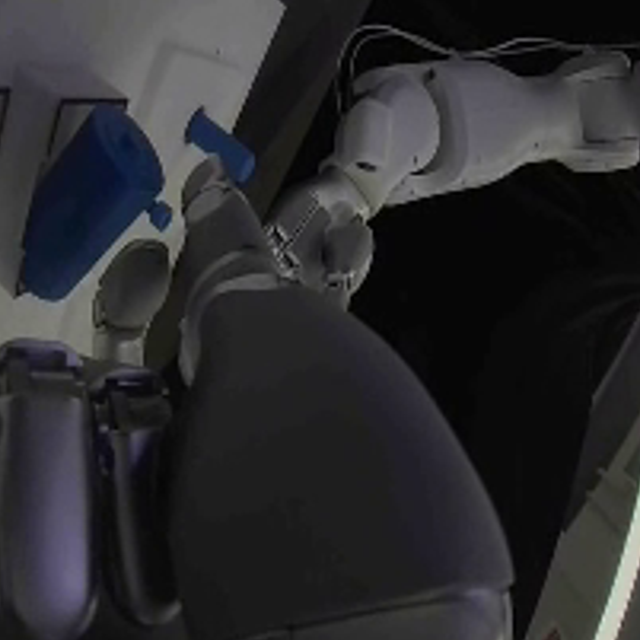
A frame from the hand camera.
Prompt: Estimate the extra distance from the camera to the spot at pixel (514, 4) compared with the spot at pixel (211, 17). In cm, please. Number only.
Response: 99.3

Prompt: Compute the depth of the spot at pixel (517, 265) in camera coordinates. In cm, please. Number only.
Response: 113.4

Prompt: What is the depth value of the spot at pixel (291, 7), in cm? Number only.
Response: 33.0

